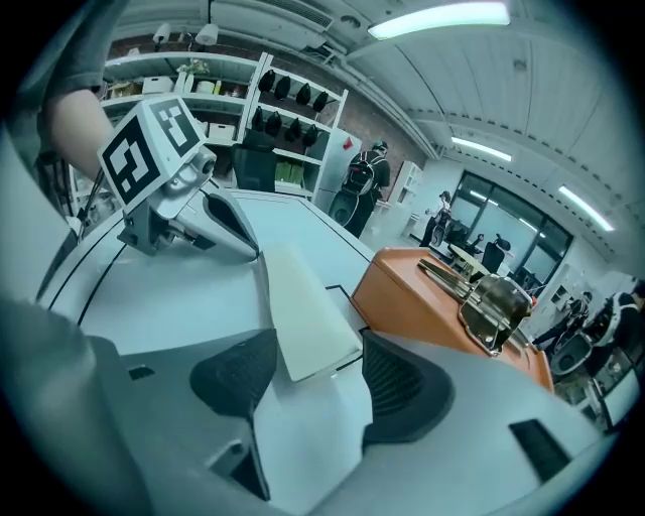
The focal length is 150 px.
Depth-wise, of the spot at pixel (373, 274) and the spot at pixel (354, 385), the nearer is the spot at pixel (354, 385).
Depth-wise, of the spot at pixel (397, 127) and the spot at pixel (264, 261), the nearer is the spot at pixel (264, 261).
Depth-wise, of the spot at pixel (314, 250) and the spot at pixel (416, 180), the nearer is the spot at pixel (314, 250).
The distance from the camera to the spot at pixel (363, 387) comes out to 10.7 centimeters.
In the real scene, the spot at pixel (397, 127) and the spot at pixel (354, 385) are separated by 414.6 centimeters, point to point.
